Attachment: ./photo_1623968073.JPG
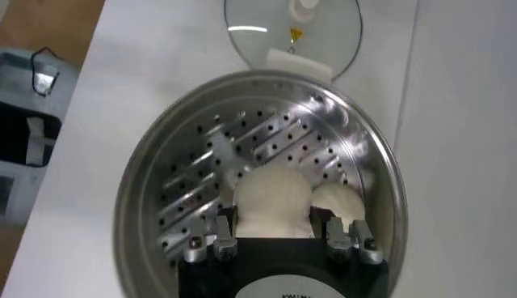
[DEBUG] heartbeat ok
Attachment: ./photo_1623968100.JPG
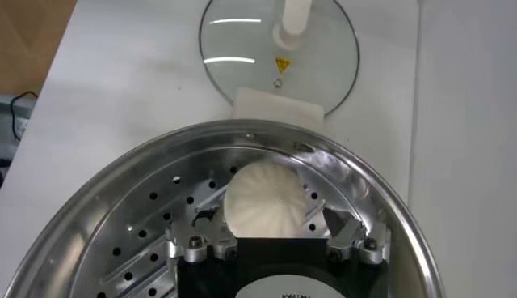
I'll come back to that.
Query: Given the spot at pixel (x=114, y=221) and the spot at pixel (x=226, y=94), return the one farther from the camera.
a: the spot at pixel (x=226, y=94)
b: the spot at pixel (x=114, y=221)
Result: a
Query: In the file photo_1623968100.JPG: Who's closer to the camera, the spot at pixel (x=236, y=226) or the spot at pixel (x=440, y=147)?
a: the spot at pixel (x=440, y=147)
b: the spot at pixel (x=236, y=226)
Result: b
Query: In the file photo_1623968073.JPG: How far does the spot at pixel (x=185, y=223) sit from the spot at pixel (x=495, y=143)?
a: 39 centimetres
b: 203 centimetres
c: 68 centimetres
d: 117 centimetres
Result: c
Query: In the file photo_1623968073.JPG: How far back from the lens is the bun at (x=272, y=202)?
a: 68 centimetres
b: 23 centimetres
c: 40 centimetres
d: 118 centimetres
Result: b
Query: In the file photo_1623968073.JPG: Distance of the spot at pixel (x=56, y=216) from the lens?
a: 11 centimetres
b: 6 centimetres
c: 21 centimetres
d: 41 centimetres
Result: d
